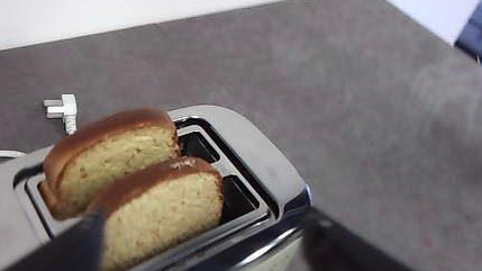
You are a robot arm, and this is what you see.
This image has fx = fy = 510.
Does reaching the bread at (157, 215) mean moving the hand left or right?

left

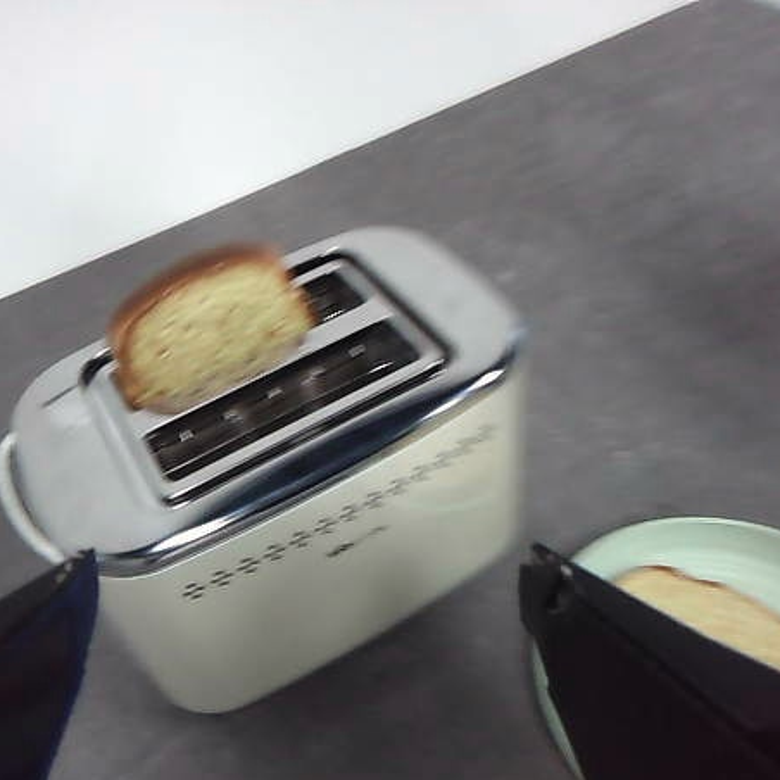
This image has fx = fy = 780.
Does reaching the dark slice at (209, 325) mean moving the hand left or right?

left

